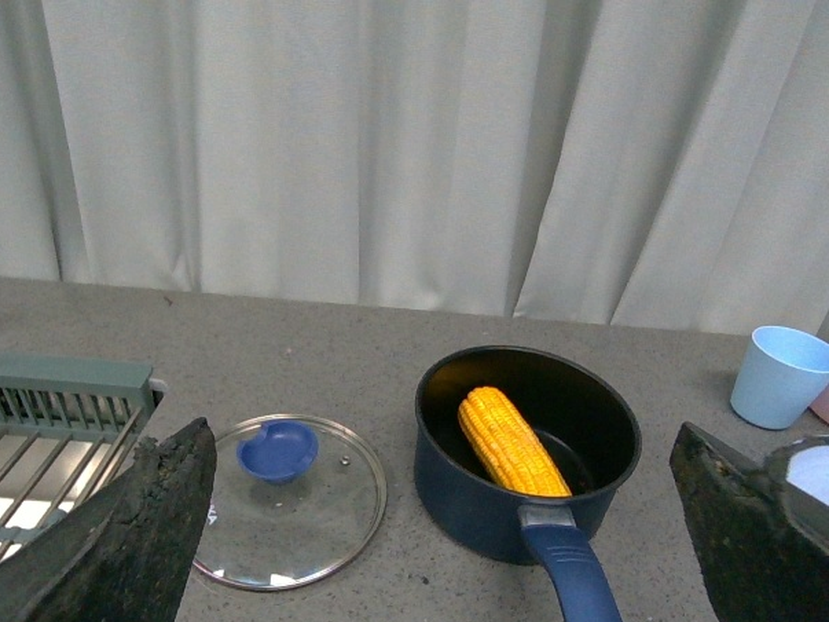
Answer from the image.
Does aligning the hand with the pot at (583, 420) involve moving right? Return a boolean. True
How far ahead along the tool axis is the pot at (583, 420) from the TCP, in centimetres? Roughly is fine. 29 centimetres.
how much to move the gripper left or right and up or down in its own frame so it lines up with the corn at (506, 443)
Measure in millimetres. Right: 82 millimetres, down: 217 millimetres.
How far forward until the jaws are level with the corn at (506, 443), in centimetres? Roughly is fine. 25 centimetres.
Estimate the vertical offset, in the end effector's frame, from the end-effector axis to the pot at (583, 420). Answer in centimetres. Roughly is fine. Down: 23 centimetres.
